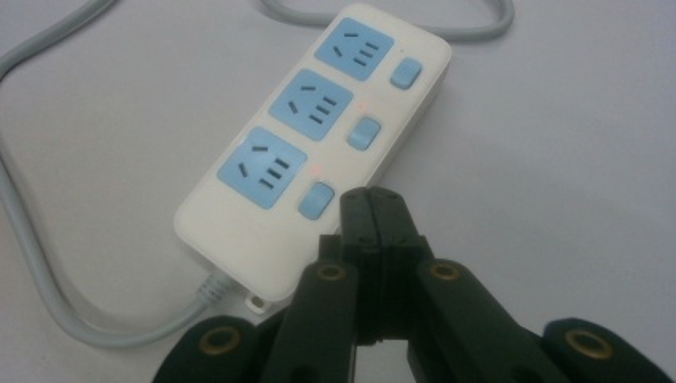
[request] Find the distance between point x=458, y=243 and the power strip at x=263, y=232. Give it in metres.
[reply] approximately 0.10 metres
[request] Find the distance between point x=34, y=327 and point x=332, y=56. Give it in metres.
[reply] approximately 0.21 metres
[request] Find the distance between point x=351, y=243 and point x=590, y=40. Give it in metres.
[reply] approximately 0.24 metres
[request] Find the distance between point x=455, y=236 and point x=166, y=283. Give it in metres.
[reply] approximately 0.16 metres
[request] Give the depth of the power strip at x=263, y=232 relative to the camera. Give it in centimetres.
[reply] approximately 16 centimetres
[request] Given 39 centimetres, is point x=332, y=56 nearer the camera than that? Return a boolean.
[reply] true
